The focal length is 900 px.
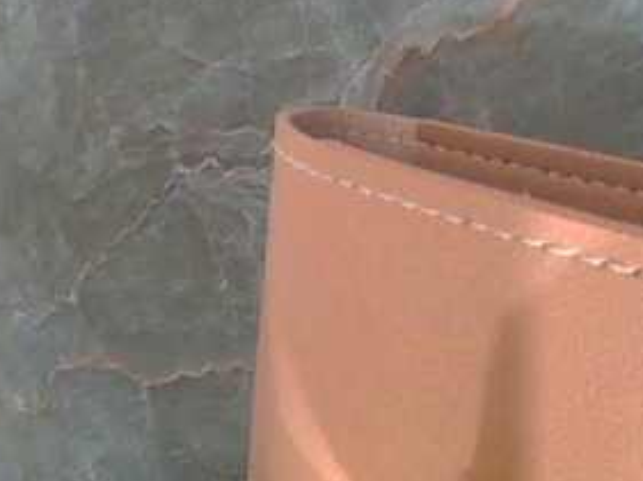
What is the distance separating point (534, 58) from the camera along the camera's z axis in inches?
4.40

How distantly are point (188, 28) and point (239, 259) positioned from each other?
0.04 meters

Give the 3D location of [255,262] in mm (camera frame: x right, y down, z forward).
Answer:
(-11, 4, 154)

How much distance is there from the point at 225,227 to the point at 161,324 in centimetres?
2.8

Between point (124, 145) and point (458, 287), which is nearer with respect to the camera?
point (458, 287)

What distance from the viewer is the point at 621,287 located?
3.03 inches

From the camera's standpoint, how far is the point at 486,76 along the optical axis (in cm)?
11.7

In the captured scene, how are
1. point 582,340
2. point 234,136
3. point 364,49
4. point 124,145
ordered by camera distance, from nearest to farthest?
1. point 582,340
2. point 364,49
3. point 234,136
4. point 124,145

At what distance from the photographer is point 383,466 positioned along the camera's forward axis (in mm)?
103

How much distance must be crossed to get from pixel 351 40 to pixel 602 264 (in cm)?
6.8

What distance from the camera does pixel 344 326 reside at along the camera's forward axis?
0.10 m

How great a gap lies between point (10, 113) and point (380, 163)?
0.14m

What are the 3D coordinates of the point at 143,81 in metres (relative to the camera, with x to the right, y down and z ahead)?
(-0.033, -0.030, 0.175)

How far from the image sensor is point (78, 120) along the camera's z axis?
0.634ft

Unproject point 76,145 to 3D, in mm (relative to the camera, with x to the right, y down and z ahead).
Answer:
(-50, -19, 194)

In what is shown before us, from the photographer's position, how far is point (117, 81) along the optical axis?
0.18 meters

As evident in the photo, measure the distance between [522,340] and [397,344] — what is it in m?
0.02

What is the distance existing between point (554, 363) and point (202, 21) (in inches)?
3.98

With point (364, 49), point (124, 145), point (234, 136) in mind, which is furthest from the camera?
point (124, 145)

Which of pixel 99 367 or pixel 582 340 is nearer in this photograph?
pixel 582 340

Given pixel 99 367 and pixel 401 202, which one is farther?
pixel 99 367

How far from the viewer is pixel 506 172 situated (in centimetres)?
10.3

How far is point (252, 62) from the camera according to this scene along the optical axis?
0.15 metres
